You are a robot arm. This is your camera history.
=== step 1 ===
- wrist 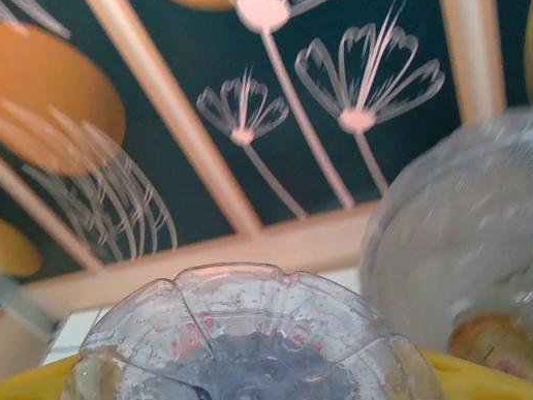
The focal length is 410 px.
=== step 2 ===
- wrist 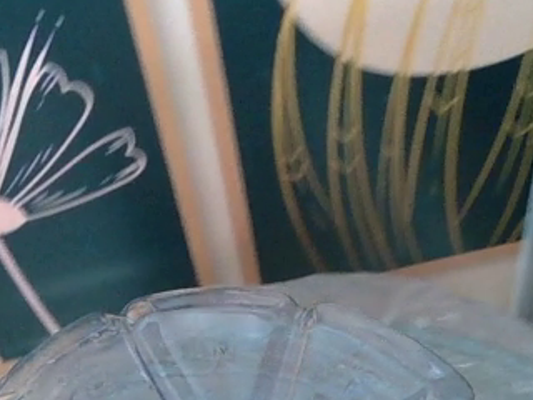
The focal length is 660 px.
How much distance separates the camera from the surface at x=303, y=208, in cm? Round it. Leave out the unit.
45
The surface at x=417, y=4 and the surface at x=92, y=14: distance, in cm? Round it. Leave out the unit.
18
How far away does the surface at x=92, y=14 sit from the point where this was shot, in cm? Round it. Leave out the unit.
34
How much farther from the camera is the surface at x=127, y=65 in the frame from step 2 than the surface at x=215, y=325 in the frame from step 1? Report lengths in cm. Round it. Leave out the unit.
28
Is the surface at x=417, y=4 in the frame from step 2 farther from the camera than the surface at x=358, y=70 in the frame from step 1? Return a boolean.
false
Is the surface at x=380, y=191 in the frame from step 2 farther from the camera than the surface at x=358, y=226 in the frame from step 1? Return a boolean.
false
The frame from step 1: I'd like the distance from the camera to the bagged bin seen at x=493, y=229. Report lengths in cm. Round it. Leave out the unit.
36
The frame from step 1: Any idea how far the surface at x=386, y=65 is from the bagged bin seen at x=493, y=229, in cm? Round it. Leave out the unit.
22
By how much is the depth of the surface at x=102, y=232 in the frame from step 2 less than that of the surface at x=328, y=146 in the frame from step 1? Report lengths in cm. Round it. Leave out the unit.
12
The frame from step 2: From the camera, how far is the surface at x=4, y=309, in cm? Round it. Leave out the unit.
45
